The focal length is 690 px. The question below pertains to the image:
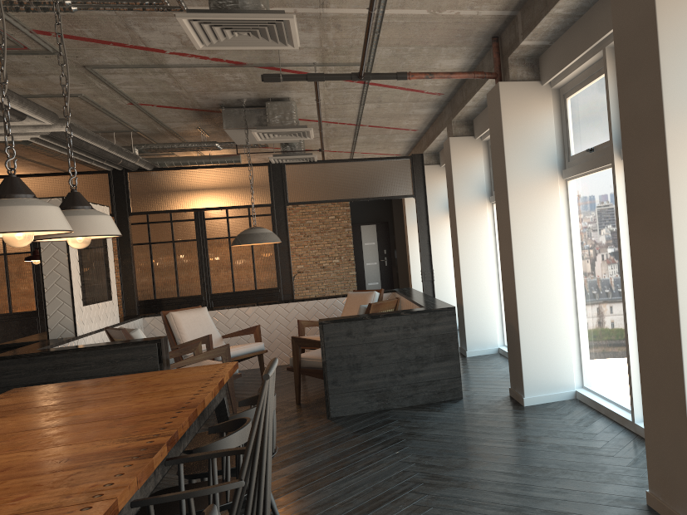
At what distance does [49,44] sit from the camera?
19.1 ft

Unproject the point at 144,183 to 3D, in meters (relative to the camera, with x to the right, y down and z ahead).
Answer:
(-2.52, -0.99, 10.26)

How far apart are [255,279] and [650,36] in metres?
9.01

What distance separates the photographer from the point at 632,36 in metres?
2.96

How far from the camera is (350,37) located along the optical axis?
18.8ft

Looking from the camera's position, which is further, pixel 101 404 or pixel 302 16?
pixel 302 16

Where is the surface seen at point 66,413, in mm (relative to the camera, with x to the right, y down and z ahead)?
(-1148, 674, 3443)

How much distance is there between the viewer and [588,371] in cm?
543

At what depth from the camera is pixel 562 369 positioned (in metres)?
5.52

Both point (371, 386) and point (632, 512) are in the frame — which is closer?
point (632, 512)

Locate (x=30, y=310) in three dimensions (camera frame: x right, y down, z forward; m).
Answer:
(-4.22, 0.74, 11.30)

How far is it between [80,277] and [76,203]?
3953 mm

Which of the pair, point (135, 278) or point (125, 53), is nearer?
point (125, 53)

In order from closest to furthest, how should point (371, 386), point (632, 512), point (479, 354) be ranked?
point (632, 512), point (371, 386), point (479, 354)

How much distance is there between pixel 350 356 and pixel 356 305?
2685 millimetres

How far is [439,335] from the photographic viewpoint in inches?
240

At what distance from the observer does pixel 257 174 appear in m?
10.3

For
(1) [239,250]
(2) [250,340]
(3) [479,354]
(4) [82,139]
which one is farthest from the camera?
(1) [239,250]

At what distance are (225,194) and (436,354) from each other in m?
5.09

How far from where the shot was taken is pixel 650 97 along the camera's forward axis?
9.28 ft

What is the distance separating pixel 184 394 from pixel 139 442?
2.88 ft

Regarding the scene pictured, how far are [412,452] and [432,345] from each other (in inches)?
59.3

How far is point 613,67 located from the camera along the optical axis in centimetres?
432
